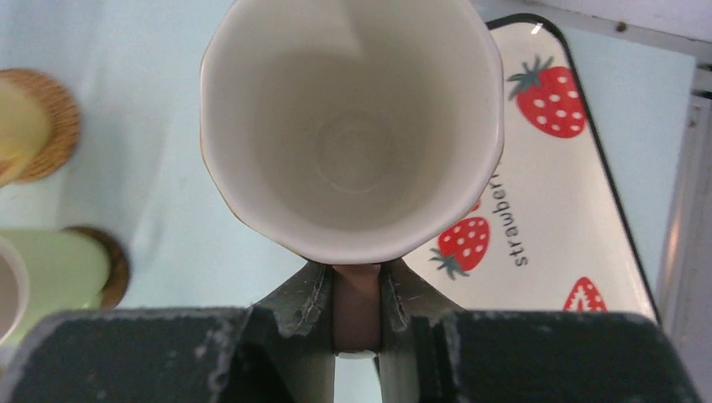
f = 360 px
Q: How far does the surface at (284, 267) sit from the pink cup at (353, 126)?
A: Approximately 21.9 centimetres.
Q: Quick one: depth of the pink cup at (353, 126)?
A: Its depth is about 15.5 centimetres.
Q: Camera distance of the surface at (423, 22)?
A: Its depth is about 10.4 centimetres.
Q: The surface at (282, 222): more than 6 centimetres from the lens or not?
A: yes
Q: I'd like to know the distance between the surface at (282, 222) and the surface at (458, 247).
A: roughly 27.6 centimetres
